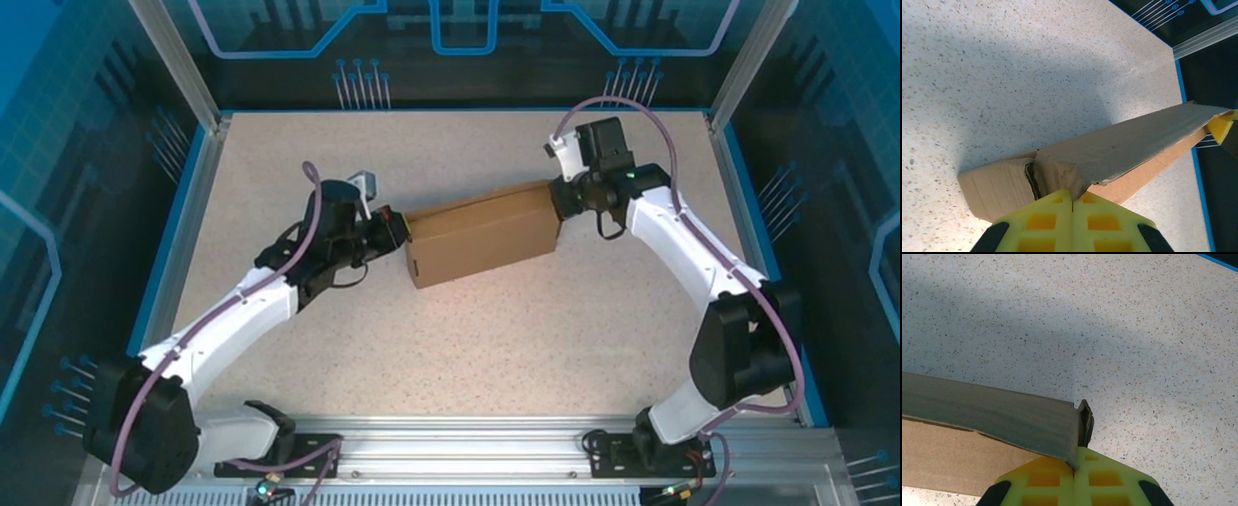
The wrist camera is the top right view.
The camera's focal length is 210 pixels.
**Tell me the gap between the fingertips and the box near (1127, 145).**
56 mm

